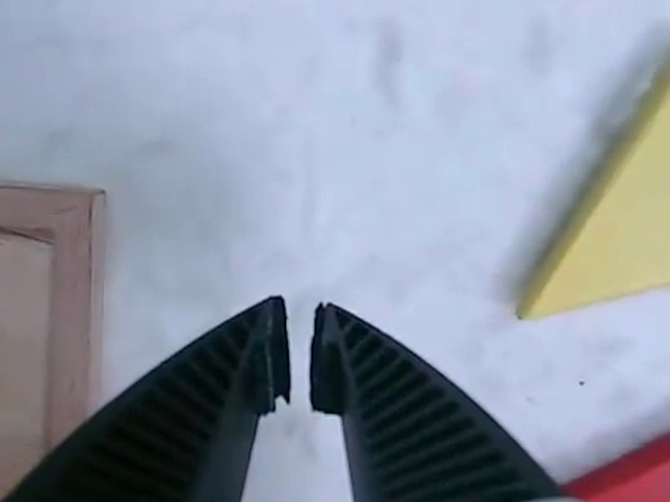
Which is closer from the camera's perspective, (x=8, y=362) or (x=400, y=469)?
(x=400, y=469)

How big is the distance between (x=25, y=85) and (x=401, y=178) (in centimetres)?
9.0

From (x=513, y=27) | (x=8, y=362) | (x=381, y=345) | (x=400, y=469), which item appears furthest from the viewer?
(x=8, y=362)

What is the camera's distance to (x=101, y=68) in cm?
16.1

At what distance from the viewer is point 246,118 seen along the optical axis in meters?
0.160

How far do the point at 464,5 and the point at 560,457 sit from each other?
0.105 meters

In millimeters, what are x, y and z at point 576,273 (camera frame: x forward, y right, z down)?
(153, 52, 5)

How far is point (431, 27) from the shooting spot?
0.151 metres

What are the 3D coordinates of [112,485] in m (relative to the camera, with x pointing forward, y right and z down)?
(0.088, -0.027, 0.028)

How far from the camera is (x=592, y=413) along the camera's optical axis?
16.6 centimetres

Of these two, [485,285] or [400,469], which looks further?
[485,285]

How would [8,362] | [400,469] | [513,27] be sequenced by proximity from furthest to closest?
[8,362], [513,27], [400,469]

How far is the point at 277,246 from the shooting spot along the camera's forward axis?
6.54 inches

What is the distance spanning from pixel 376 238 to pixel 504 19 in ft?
0.180

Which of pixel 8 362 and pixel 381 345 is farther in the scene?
pixel 8 362

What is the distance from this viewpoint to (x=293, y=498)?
0.592ft

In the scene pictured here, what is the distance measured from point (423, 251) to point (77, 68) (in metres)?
0.090

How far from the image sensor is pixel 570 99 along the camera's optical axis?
15.2 cm

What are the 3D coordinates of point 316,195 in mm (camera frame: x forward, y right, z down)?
(162, -4, -13)

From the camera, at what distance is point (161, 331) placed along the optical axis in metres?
0.174

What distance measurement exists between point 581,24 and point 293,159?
0.068 meters

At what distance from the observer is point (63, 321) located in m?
0.174
